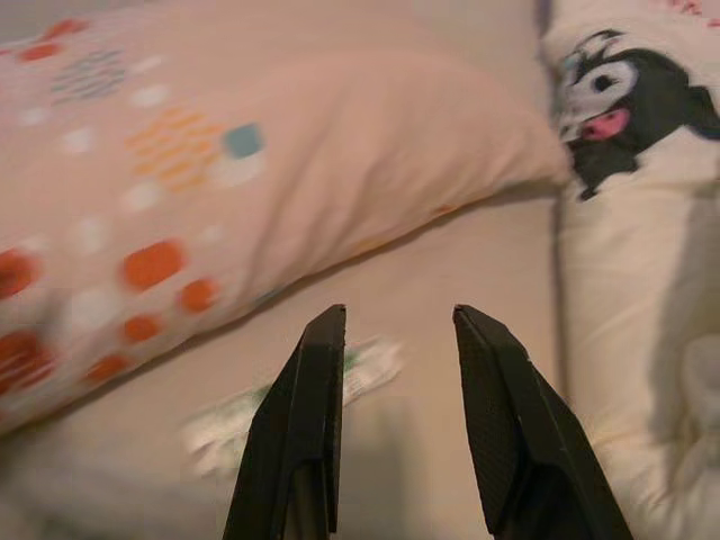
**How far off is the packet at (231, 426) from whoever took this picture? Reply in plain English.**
The camera sees the packet at (231, 426) at a depth of 30.4 centimeters.

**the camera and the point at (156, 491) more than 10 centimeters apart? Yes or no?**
yes

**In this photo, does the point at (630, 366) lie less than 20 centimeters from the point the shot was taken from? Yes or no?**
no

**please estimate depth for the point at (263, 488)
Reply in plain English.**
The range from the camera to the point at (263, 488) is 6.5 centimeters.

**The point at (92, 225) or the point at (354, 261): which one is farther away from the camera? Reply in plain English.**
Between the point at (92, 225) and the point at (354, 261), the object deeper in the scene is the point at (354, 261).

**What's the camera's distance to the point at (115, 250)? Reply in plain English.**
Seen from the camera, the point at (115, 250) lies at a depth of 27.0 centimeters.

